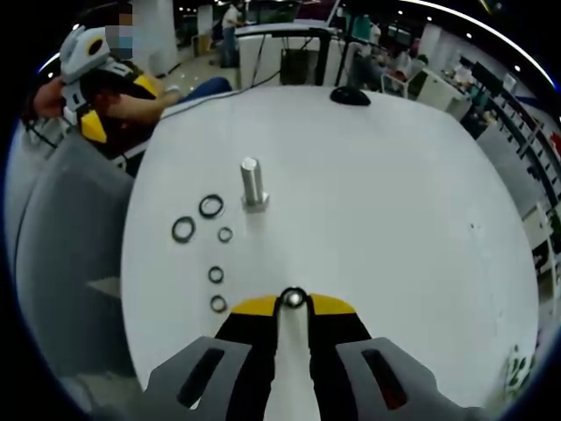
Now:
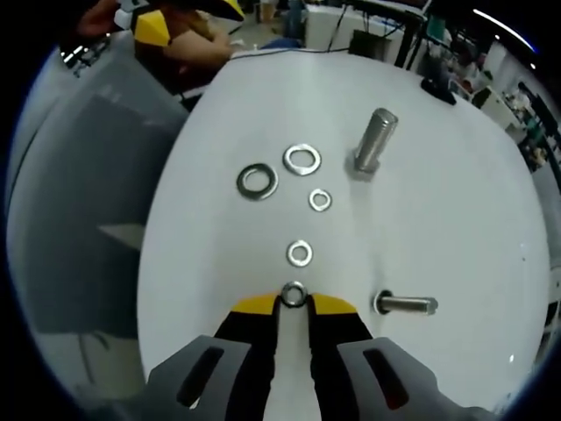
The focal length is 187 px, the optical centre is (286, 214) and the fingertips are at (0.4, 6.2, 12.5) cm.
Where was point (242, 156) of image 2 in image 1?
[173, 212]
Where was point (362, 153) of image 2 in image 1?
[247, 192]
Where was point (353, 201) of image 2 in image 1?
[250, 230]
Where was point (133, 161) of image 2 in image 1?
[101, 227]
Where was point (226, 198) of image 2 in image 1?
[166, 246]
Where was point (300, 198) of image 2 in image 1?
[212, 236]
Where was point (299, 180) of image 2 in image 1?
[211, 222]
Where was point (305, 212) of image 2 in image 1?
[216, 246]
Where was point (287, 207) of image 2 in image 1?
[204, 244]
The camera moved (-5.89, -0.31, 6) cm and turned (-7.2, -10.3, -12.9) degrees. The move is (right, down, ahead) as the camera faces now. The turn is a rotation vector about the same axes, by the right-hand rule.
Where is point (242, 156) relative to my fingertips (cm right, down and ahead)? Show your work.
Same point in image 1: (173, 212)
Lens distortion: too large to triangulate
Estimated depth ≈ 17.0 cm
Right of the camera ≈ -4.3 cm
Down from the camera ≈ -5.6 cm
From the fingertips = (right, down, depth) - fingertips = (-4.3, -5.6, 17.0) - (0.4, 6.2, 12.5) = (-4.7, -11.8, 4.5) cm
Would the fingertips close on that exact spot? no
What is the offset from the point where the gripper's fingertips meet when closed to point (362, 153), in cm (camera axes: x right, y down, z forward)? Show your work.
Same point in image 1: (247, 192)
Lens distortion: too large to triangulate
Estimated depth ≈ 13.7 cm
Right of the camera ≈ 6.2 cm
Down from the camera ≈ -5.0 cm
From the fingertips = (right, down, depth) - fingertips = (6.2, -5.0, 13.7) - (0.4, 6.2, 12.5) = (5.8, -11.2, 1.2) cm
Would the fingertips close on that exact spot? no
